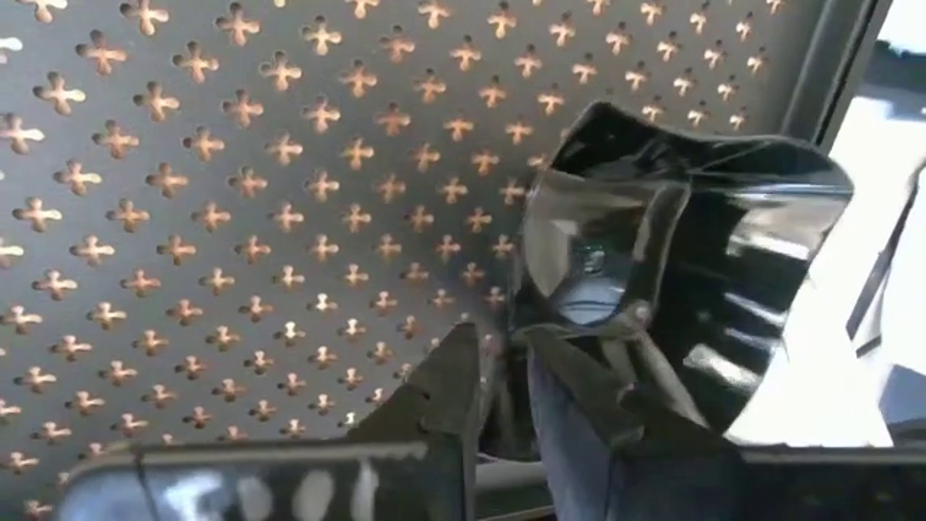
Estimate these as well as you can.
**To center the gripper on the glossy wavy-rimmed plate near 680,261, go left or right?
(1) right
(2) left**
(1)

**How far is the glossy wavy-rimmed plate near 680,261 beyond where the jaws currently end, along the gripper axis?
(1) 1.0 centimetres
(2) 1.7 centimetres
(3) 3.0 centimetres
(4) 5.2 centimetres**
(3)

